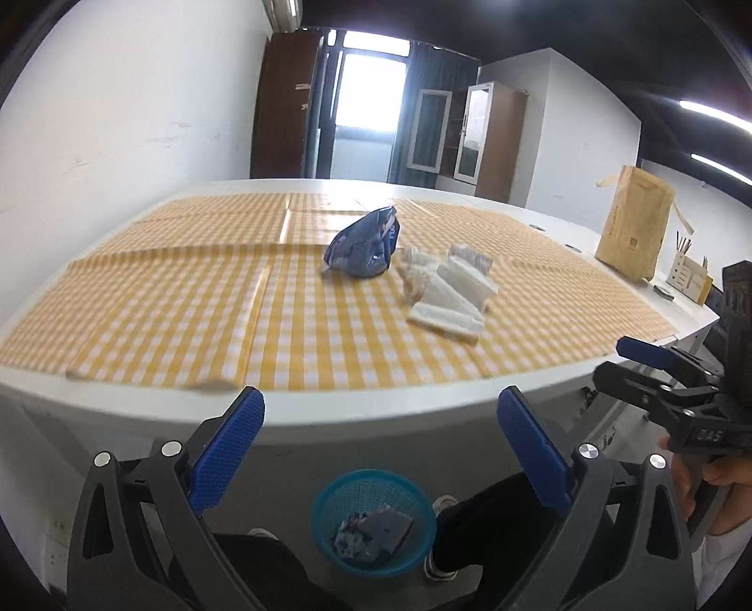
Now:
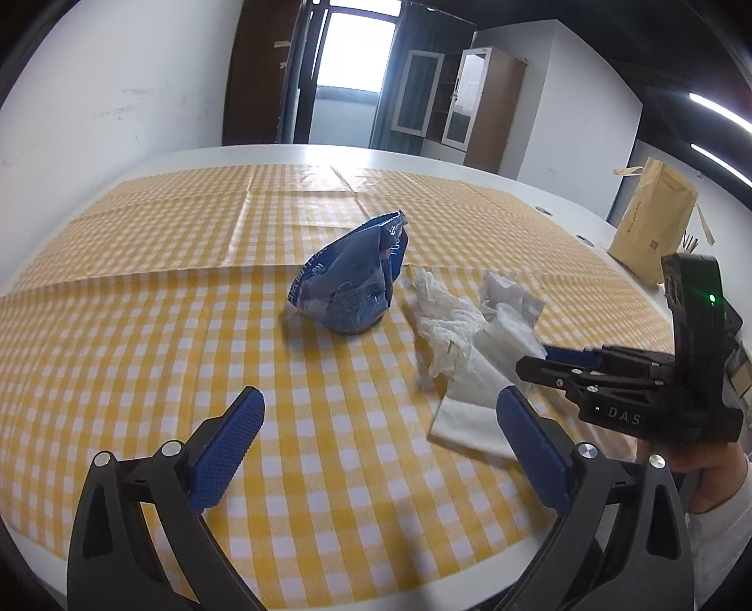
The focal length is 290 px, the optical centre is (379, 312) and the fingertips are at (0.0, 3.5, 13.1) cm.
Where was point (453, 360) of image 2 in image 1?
[424, 281]
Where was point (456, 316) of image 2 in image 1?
[428, 264]
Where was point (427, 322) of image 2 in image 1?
[410, 269]
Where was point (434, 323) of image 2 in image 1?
[414, 267]
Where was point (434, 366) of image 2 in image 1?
[414, 290]
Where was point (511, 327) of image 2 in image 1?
[464, 267]
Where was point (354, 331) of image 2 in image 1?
[364, 274]
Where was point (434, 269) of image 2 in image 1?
[423, 251]
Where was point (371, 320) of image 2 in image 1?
[375, 270]
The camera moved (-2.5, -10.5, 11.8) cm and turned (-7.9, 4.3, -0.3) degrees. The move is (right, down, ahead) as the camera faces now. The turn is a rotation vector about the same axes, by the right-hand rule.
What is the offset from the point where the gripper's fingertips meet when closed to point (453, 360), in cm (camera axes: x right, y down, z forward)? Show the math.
Same point in image 1: (424, 281)
Lens distortion: small
With the camera's turn undone = (424, 281) rotated by (7.9, -4.3, 0.3) degrees = (403, 240)
Parallax in y = 240 - 360 = -120 px
Pixels from centre = 240 - 312 = -72 px
Depth = (focal length * move down - pixels from centre * move ahead) / parallax = (290 * (-10.5) - (-72) * 11.8) / (-120) = (-3045 - (-849.6)) / (-120) = -2195.4 / (-120) = 18.3 cm
Right of the camera ~ 4.8 cm
Down from the camera ~ 3.1 cm
From the fingertips = (right, down, depth) - fingertips = (4.8, 3.1, 18.3) - (0.0, 3.5, 13.1) = (4.8, -0.4, 5.2) cm
Would closing now pinch that exact spot? no
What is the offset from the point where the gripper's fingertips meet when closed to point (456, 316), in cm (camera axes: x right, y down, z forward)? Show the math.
Same point in image 1: (428, 264)
Lens distortion: small
With the camera's turn undone = (428, 264) rotated by (7.9, -4.3, 0.3) degrees = (407, 223)
Parallax in y = 223 - 316 = -93 px
Pixels from centre = 223 - 312 = -89 px
Depth = (focal length * move down - pixels from centre * move ahead) / parallax = (290 * (-10.5) - (-89) * 11.8) / (-93) = (-3045 - (-1050.2)) / (-93) = -1994.8 / (-93) = 21.4 cm
Right of the camera = (x - centre x) * depth / focal length = (456 - 379) * 21.4 / 290 = 5.7 cm
Down from the camera = (y - centre y) * depth / focal length = (316 - 312) * 21.4 / 290 = 0.3 cm
From the fingertips = (right, down, depth) - fingertips = (5.7, 0.3, 21.4) - (0.0, 3.5, 13.1) = (5.7, -3.2, 8.3) cm
Would closing now pinch that exact spot? no
